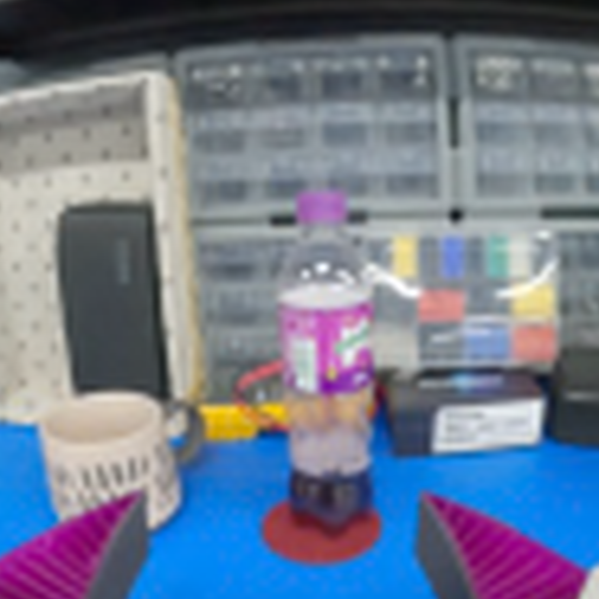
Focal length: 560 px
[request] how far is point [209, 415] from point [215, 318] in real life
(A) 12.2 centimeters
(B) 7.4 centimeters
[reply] (A)
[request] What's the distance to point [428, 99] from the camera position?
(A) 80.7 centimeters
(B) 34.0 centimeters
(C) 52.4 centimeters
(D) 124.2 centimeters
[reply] (C)
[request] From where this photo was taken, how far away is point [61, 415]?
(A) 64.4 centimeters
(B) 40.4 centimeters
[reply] (B)
